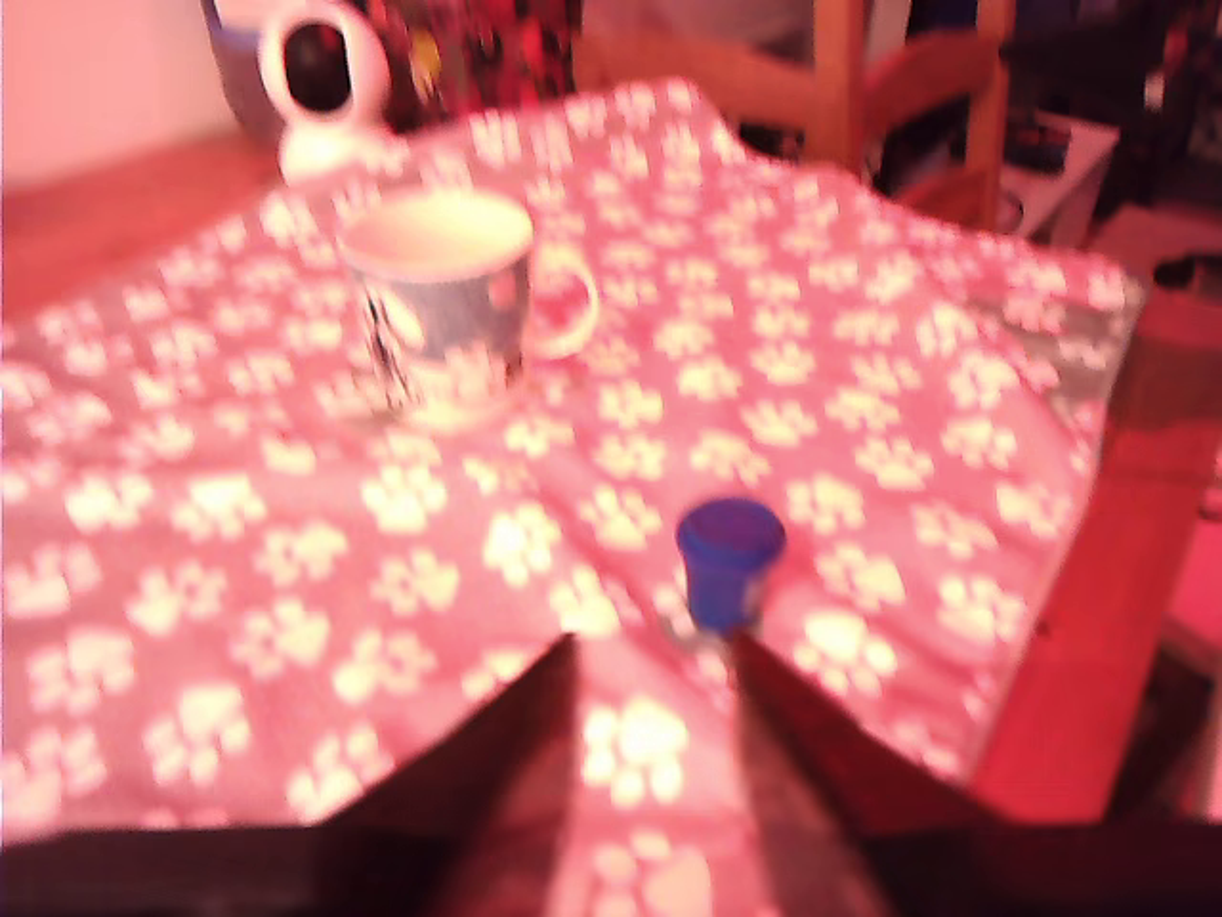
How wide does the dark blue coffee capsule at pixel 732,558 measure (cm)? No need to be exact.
It measures about 3cm.
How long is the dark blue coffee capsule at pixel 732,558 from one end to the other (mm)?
It's about 43mm long.
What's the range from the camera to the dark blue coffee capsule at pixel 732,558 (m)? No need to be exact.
About 0.27m from the camera.
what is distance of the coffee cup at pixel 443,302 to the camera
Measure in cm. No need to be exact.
Looks like 35cm.
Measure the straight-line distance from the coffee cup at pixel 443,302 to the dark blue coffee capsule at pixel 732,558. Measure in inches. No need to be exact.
Around 6in.
